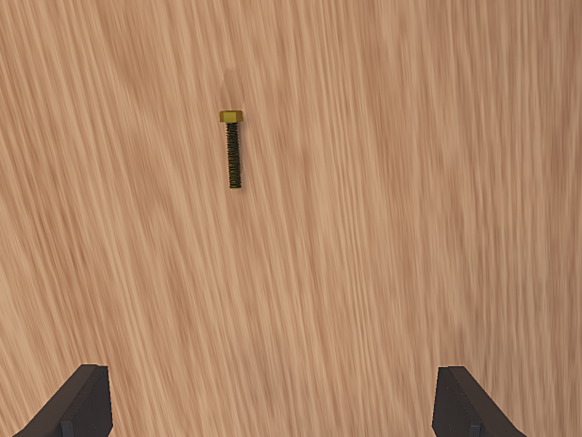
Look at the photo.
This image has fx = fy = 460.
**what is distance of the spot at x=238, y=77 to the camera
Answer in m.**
~0.174 m.

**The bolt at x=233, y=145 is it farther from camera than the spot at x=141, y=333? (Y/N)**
N.

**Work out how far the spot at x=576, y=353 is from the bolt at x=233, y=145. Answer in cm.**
~17.6 cm.

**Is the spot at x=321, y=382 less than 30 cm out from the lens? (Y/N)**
Y.

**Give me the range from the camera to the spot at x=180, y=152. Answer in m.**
~0.181 m.

